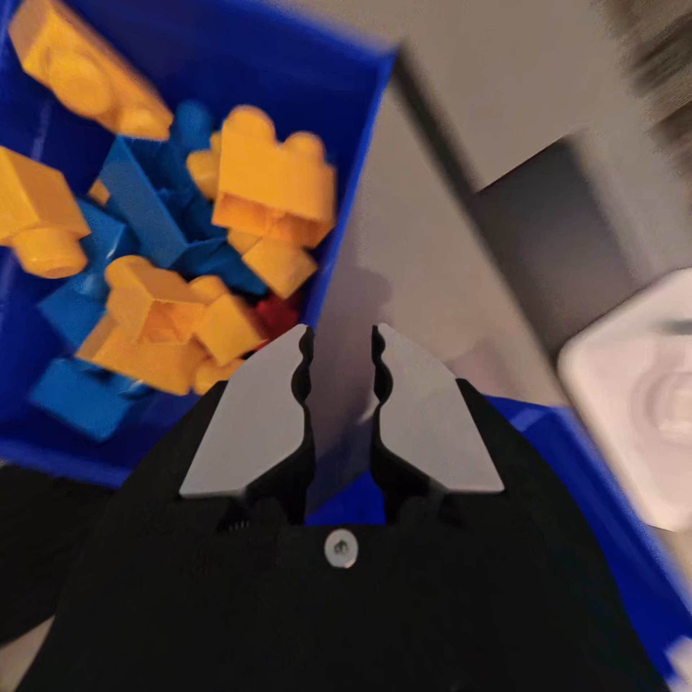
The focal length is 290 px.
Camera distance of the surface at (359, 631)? Around 4.1 cm
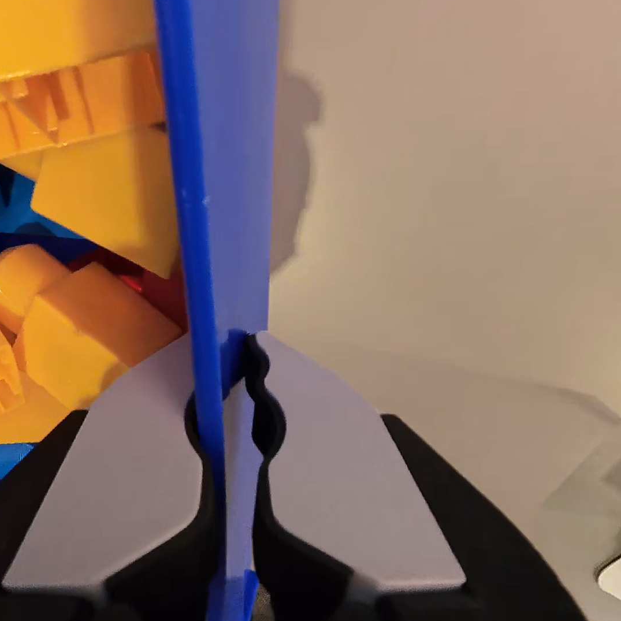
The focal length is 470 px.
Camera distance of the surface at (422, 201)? Around 36.4 cm
